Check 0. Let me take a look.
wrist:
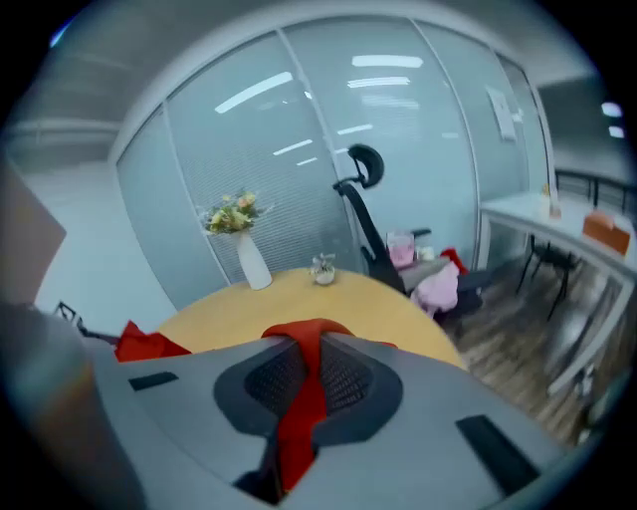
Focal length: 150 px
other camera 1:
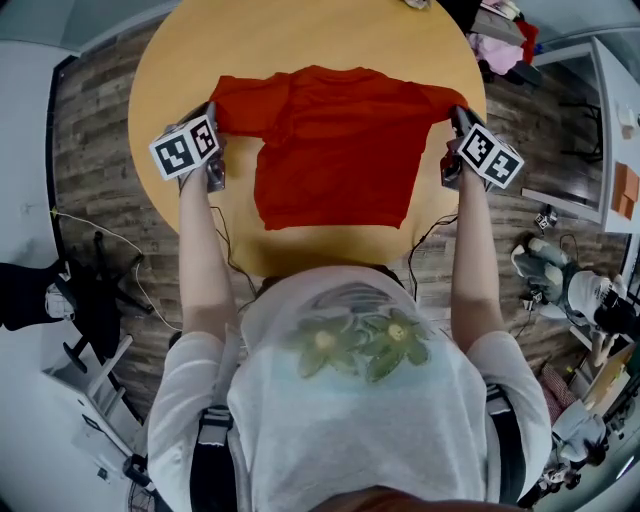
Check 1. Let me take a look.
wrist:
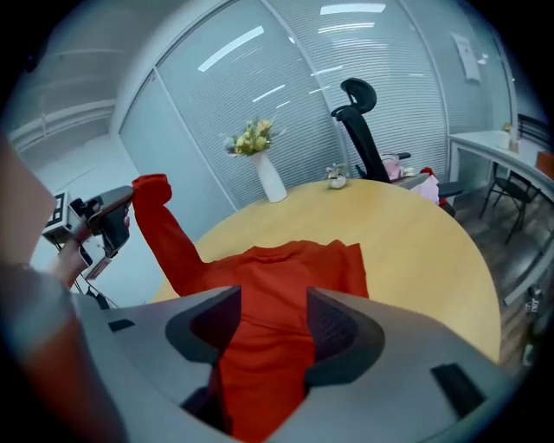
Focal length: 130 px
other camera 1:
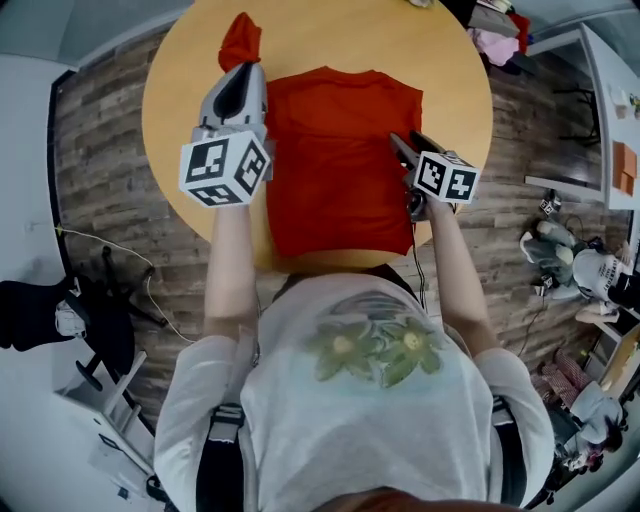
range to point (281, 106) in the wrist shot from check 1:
733 millimetres
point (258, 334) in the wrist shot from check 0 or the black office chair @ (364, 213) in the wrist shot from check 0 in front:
Point (258, 334) in the wrist shot from check 0
